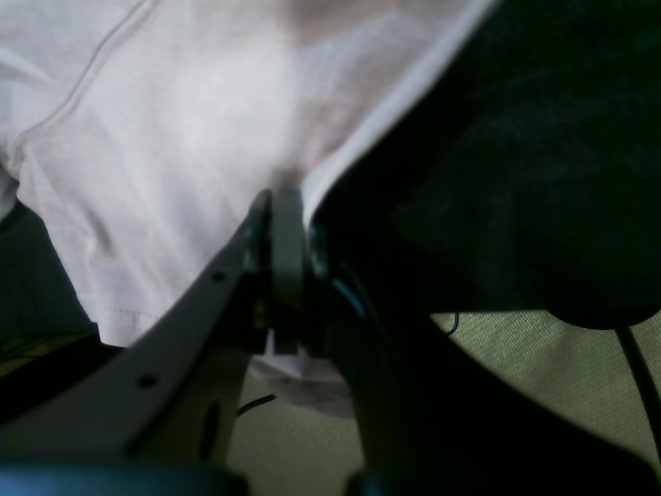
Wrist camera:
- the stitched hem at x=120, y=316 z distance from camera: 148 mm.
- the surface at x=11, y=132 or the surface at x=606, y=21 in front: The surface at x=606, y=21.
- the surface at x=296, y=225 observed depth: 100 mm.
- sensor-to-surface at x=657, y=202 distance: 85 mm.
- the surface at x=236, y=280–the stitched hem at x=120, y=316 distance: 96 mm.
